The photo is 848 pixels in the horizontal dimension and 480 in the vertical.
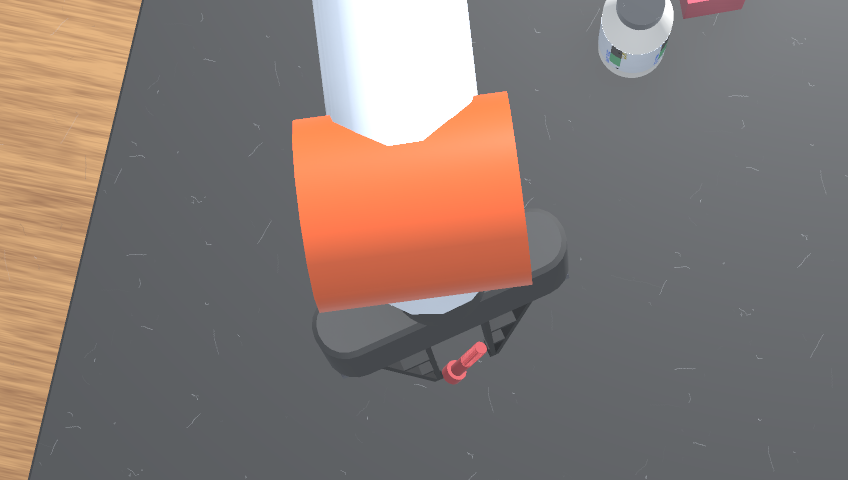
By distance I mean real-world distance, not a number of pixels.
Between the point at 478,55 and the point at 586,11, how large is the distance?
79 mm

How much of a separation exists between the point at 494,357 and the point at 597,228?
11.0 cm

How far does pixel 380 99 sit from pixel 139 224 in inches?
22.24

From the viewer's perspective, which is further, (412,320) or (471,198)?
(412,320)

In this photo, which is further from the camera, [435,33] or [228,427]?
[228,427]

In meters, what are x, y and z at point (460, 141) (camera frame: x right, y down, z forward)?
(0.015, -0.040, 0.819)

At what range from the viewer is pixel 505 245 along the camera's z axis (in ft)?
2.69

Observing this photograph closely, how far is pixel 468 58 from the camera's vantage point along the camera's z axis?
0.84 m

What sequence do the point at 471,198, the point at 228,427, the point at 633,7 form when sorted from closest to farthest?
the point at 471,198 < the point at 633,7 < the point at 228,427

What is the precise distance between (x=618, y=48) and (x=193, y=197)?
30.4 centimetres

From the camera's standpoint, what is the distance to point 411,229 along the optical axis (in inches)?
32.11

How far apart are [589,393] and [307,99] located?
0.902 feet

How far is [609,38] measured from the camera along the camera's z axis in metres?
1.28

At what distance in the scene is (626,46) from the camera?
1275 millimetres

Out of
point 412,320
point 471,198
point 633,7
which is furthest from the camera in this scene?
point 633,7

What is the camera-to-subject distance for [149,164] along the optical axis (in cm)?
136.1

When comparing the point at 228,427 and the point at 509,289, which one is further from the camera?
the point at 228,427

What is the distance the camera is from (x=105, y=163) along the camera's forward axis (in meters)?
1.36

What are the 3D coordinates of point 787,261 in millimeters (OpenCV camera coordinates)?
(241, 14, 1331)

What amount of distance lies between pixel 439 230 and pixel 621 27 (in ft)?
1.58

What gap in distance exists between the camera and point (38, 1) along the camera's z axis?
2.30 meters

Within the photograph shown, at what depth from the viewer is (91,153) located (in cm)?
226.9

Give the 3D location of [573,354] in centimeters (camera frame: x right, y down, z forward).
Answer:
(9.9, 7.6, 132.8)
